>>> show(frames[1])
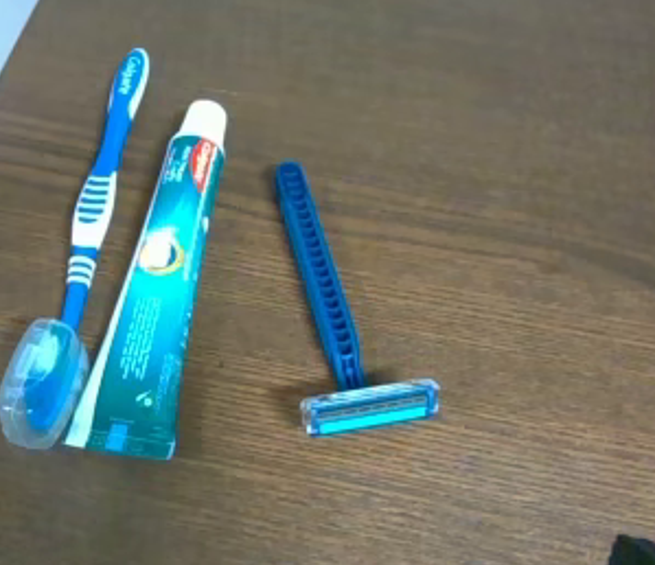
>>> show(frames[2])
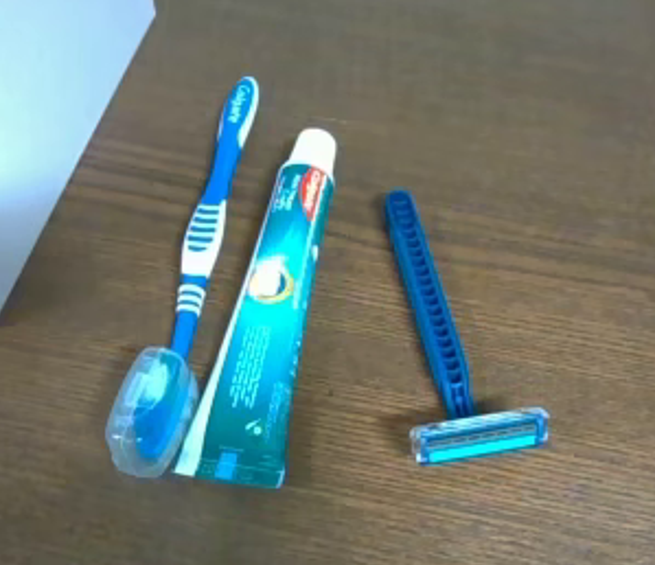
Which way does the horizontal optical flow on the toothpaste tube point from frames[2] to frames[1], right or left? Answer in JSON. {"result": "left"}
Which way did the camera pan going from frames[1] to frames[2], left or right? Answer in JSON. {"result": "left"}
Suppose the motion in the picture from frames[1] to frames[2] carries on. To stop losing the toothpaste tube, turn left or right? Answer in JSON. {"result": "right"}
